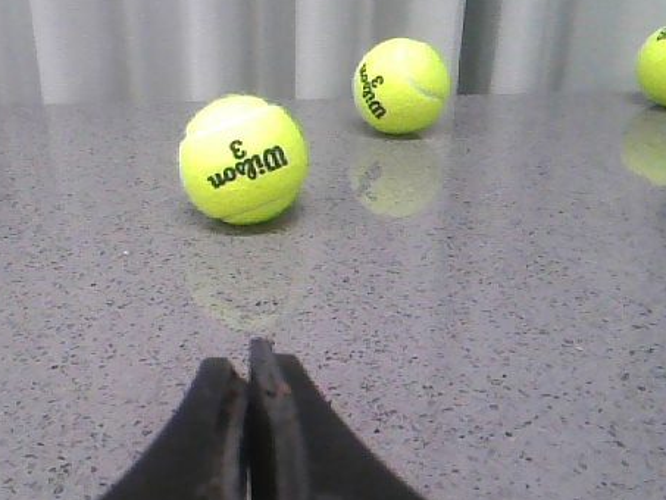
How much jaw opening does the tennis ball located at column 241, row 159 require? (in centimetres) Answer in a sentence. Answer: My estimate is 6.3 centimeters.
